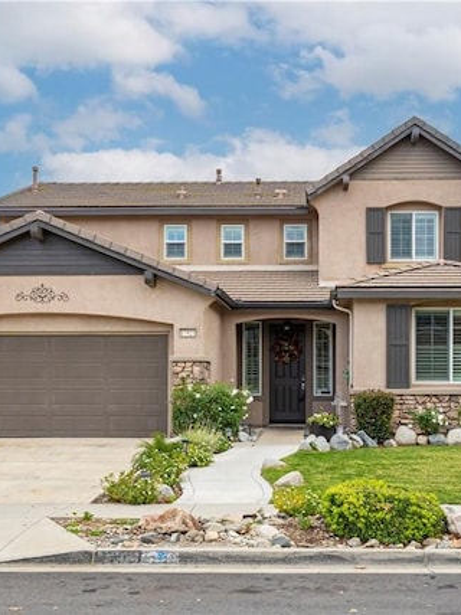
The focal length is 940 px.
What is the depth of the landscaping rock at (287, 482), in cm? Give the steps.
Edge pixels: (274, 483), (303, 481)
Actual span ≈ 41.7 cm
Span in the image = √((303 − 274)² + (483 − 481)²) = 29 px
Distance = focal length × actual span ÷ span in the image = 940 × 41.7 ÷ 29 = 1351.7 cm
